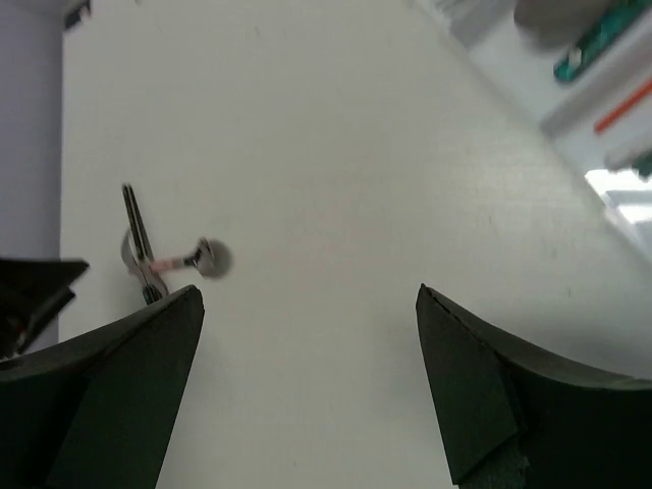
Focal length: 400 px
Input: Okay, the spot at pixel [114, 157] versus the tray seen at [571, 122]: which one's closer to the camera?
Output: The nearer one is the tray seen at [571, 122].
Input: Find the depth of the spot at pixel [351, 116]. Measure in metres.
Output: Roughly 0.314 m.
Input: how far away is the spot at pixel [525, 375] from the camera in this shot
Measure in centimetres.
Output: The depth is 7.1 cm.
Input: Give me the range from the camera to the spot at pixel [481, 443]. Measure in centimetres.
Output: Its depth is about 8.9 cm.
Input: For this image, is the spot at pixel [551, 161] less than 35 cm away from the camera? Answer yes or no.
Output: yes
